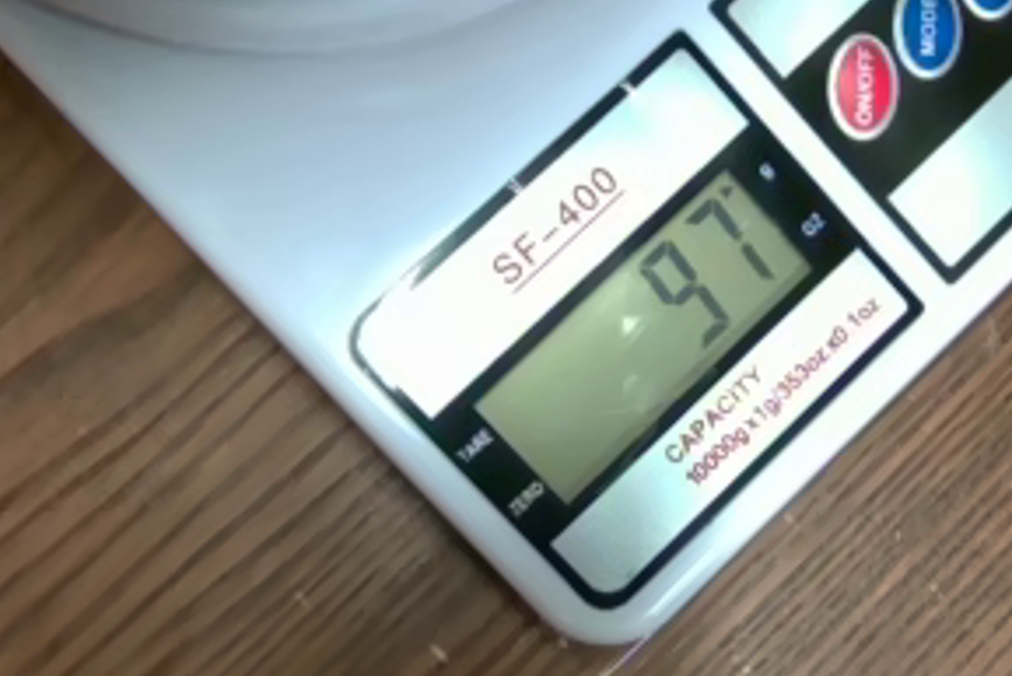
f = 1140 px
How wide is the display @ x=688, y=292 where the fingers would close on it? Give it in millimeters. About 19 millimeters across.
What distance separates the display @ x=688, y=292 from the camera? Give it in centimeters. I'd estimate 16.8 centimeters.
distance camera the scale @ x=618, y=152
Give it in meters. The camera is 0.166 meters from the scale @ x=618, y=152.
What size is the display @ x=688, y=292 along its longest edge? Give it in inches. Probably 2.0 inches.
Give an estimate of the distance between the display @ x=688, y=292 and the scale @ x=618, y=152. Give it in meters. About 0.023 meters apart.
